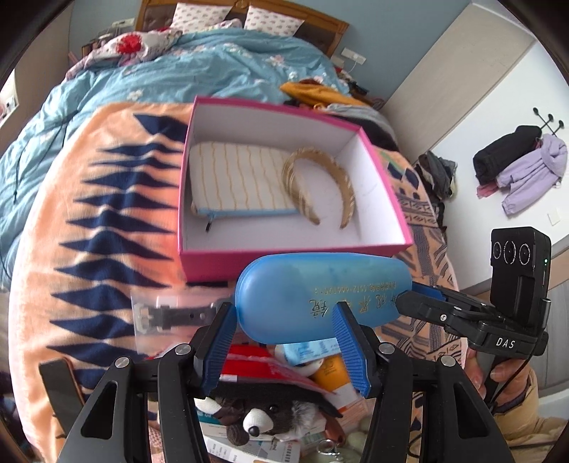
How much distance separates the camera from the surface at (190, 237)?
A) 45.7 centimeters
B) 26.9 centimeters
B) 26.9 centimeters
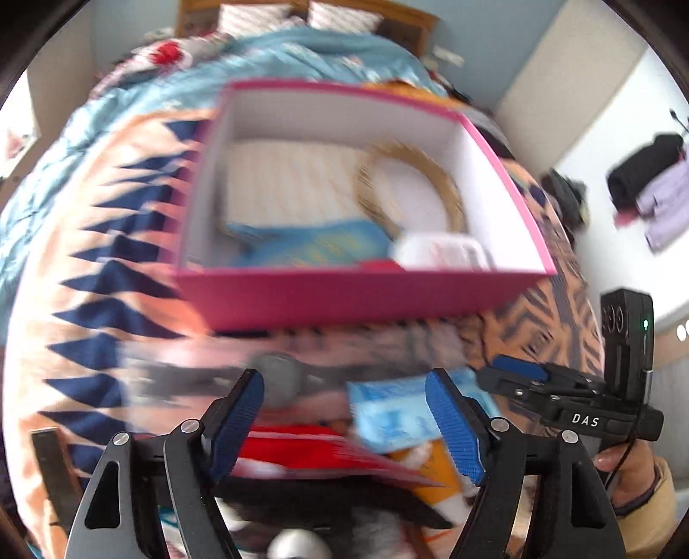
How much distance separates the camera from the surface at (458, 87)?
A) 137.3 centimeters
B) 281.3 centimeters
A) 137.3 centimeters
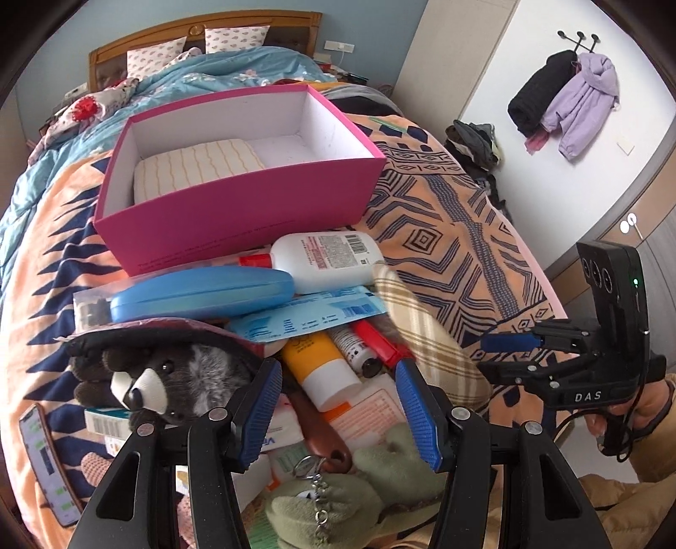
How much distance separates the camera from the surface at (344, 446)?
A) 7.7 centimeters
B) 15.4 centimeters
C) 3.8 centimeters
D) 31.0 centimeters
B) 15.4 centimeters
